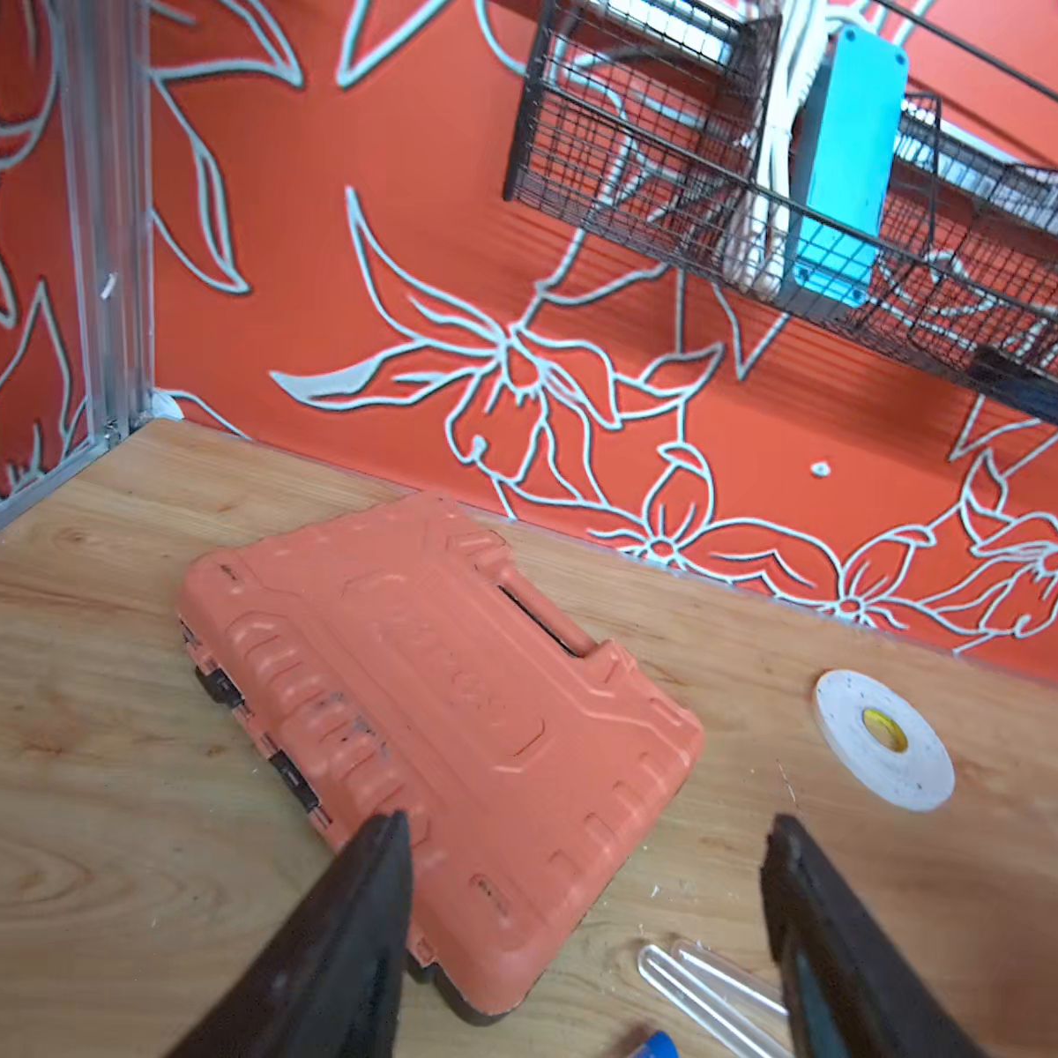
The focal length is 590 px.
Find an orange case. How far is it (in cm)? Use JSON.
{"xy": [439, 699], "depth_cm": 31.3}
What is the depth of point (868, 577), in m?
0.663
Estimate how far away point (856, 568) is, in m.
0.655
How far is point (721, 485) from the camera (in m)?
0.598
